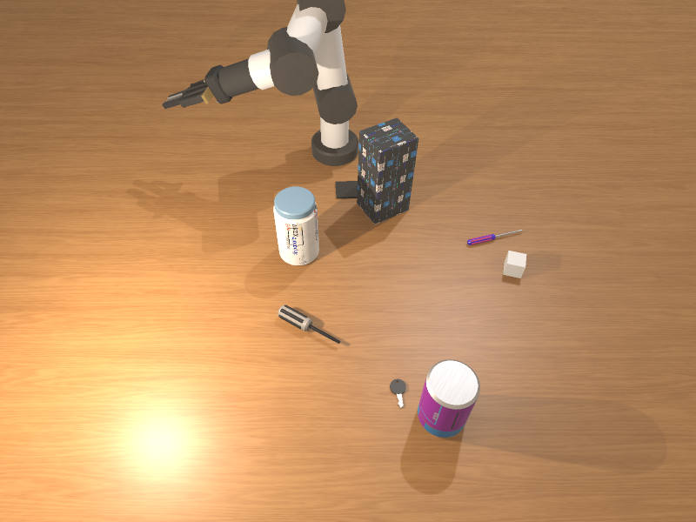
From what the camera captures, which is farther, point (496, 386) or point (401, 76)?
point (401, 76)

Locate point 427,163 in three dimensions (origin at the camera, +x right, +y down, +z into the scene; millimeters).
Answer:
(178, -218, 1176)

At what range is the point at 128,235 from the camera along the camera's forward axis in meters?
1.029

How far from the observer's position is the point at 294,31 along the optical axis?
0.887 metres

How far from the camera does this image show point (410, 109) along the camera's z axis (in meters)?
1.303

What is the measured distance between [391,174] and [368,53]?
649mm

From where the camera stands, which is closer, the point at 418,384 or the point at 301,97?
the point at 418,384

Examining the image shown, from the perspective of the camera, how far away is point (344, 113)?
3.505 feet

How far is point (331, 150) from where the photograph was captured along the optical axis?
1.146 metres

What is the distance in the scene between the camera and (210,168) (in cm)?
115.6

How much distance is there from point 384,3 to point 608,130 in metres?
0.817

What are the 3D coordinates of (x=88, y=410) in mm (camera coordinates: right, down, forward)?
(-396, 227, 803)

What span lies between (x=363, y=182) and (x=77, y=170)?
63.0 centimetres

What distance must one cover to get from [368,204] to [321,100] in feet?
0.731

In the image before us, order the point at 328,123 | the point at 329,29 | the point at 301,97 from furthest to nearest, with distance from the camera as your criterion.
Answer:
the point at 301,97 → the point at 328,123 → the point at 329,29

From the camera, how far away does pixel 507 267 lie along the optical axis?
961mm

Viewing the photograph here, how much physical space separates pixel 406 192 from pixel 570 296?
0.357m

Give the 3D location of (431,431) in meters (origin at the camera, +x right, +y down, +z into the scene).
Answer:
(0.123, 0.252, 0.777)

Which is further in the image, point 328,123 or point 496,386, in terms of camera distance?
point 328,123

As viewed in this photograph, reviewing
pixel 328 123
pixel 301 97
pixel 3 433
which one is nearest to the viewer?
pixel 3 433

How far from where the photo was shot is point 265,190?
3.656ft

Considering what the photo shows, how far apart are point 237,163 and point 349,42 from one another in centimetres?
58.4

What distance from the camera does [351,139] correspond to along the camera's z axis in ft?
3.836
